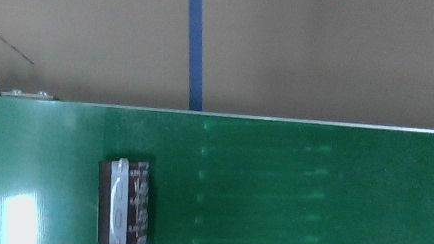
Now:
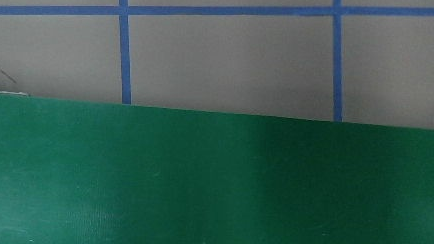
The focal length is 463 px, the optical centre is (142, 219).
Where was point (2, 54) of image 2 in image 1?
[10, 20]
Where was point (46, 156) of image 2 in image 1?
[77, 192]
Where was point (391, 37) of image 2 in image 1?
out of view
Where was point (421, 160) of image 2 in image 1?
out of view
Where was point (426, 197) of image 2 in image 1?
out of view
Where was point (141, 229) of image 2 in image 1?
out of view
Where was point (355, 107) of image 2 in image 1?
out of view
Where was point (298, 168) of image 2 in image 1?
out of view
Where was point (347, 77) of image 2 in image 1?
out of view
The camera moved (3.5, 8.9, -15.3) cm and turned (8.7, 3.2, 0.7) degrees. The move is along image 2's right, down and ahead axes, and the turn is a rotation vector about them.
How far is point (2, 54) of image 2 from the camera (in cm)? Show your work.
In image 1: (10, 20)
Lens distortion: small
With the camera's turn undone = (10, 20) rotated by (-8.7, -3.2, -0.7) degrees = (-13, 98)
Shift in y = 98 - 54 = 44 px
Pixels from centre = 98 - 219 = -121 px
Depth = (focal length * move down - pixels from centre * move ahead) / shift = (463 * 8.9 - (-121) * (-15.3)) / 44 = (4120.7 - 1851.3) / 44 = 2269.4 / 44 = 51.6 cm
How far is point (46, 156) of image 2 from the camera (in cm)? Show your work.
In image 1: (77, 192)
Lens distortion: small
With the camera's turn undone = (77, 192) rotated by (-8.7, -3.2, -0.7) degrees = (50, 264)
Shift in y = 264 - 156 = 108 px
Pixels from centre = 264 - 219 = 45 px
Depth = (focal length * move down - pixels from centre * move ahead) / shift = (463 * 8.9 - 45 * (-15.3)) / 108 = (4120.7 - (-688.5)) / 108 = 4809.2 / 108 = 44.5 cm
